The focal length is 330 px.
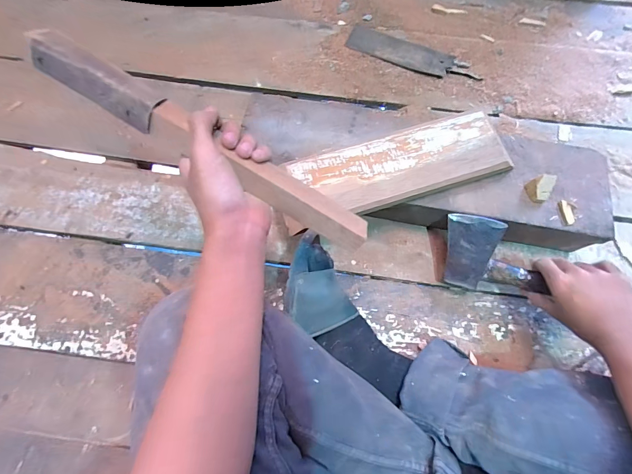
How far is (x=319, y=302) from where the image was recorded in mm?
424

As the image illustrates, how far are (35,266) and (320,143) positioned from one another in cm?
49.6

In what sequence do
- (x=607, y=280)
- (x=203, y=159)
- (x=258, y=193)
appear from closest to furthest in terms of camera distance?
(x=203, y=159) < (x=258, y=193) < (x=607, y=280)

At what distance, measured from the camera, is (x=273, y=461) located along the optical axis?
29.1cm

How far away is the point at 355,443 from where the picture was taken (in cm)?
34.5

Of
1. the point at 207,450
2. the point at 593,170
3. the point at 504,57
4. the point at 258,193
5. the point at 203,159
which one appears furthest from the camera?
the point at 504,57

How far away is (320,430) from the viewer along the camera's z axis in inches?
12.99

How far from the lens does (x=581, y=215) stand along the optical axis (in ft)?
1.604

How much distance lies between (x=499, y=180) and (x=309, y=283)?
330mm

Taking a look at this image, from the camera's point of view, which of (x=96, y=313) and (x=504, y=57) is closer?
(x=96, y=313)

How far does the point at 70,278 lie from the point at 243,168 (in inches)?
16.80

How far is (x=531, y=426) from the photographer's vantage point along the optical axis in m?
0.353

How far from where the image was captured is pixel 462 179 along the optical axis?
0.480m

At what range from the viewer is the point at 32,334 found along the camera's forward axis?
0.514m

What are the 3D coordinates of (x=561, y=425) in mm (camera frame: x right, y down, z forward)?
(257, 197, 348)

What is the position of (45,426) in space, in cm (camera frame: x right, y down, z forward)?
(-38.6, 27.0, 47.3)

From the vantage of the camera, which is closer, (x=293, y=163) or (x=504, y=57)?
(x=293, y=163)

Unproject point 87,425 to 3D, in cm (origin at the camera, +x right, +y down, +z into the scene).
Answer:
(-32.7, 27.0, 47.6)

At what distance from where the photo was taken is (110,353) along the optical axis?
0.505 m

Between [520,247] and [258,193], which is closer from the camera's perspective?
[258,193]

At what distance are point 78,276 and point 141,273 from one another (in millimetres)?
101

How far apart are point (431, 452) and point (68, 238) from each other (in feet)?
2.042

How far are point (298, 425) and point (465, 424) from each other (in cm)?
19.2
